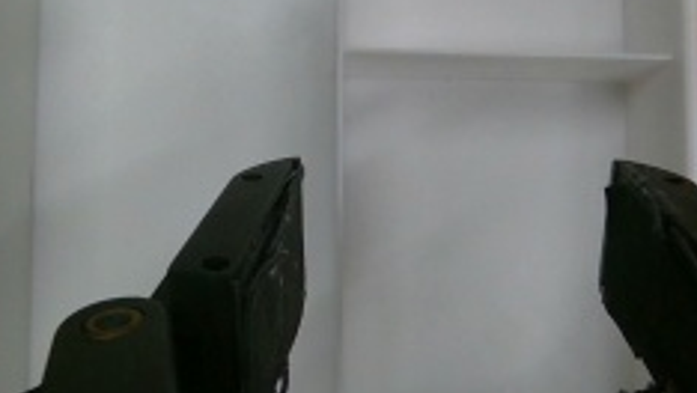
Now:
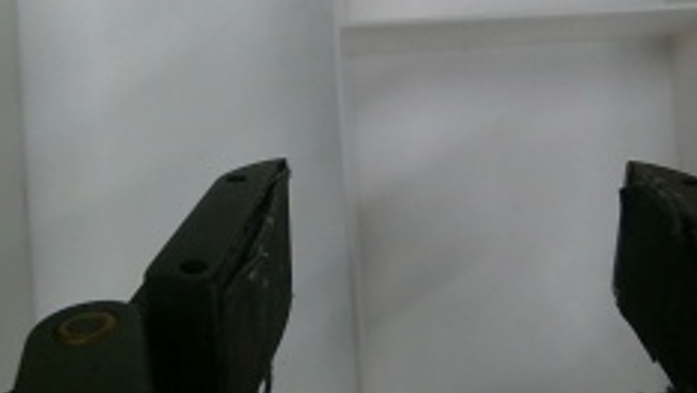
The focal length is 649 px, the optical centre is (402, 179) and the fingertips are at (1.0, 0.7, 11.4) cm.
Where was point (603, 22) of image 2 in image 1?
[570, 65]
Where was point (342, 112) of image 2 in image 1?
[340, 127]
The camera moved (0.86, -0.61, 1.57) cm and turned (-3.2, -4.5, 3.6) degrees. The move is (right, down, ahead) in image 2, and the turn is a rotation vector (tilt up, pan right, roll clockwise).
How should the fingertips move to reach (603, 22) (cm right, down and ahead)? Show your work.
In image 1: (570, 65)
Lens distortion: small
Without the rotation = (570, 65) rotated by (3.2, 4.5, -3.6) degrees = (619, 12)
Shift in x = 619 - 603 = 16 px
Pixels from centre = 619 - 402 = 217 px
Depth = (focal length * move right - pixels from centre * move ahead) / shift = (649 * 0.86 - 217 * 1.57) / 16 = (558.14 - 340.69) / 16 = 217.45 / 16 = 13.6 cm
Right of the camera = (x - centre x) * depth / focal length = (603 - 402) * 13.6 / 649 = 4.2 cm
Down from the camera = (y - centre y) * depth / focal length = (22 - 179) * 13.6 / 649 = -3.3 cm
From the fingertips = (right, down, depth) - fingertips = (4.2, -3.3, 13.6) - (1.0, 0.7, 11.4) = (3.2, -4.0, 2.2) cm
Is that point where the fingertips would close? no
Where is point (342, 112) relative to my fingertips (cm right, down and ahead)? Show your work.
In image 1: (340, 127)
Lens distortion: small
Without the rotation = (340, 127) rotated by (3.2, 4.5, -3.6) degrees = (387, 93)
Shift in x = 387 - 342 = 45 px
Pixels from centre = 387 - 402 = -15 px
Depth = (focal length * move right - pixels from centre * move ahead) / shift = (649 * 0.86 - (-15) * 1.57) / 45 = (558.14 - (-23.55)) / 45 = 581.69 / 45 = 12.9 cm
Right of the camera = (x - centre x) * depth / focal length = (342 - 402) * 12.9 / 649 = -1.2 cm
Down from the camera = (y - centre y) * depth / focal length = (112 - 179) * 12.9 / 649 = -1.3 cm
From the fingertips = (right, down, depth) - fingertips = (-1.2, -1.3, 12.9) - (1.0, 0.7, 11.4) = (-2.2, -2.0, 1.5) cm
Is that point where the fingertips would close? no
